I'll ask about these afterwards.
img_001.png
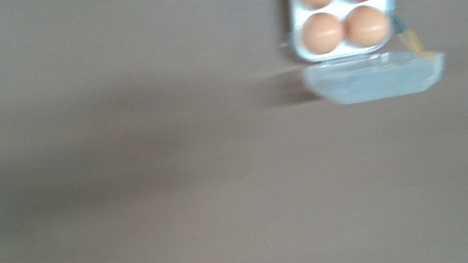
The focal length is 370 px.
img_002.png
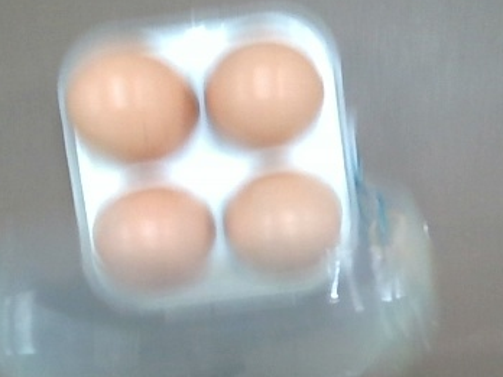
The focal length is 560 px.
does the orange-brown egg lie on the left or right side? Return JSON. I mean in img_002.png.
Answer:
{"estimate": "left"}
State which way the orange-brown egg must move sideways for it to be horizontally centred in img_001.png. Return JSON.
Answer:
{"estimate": "left"}
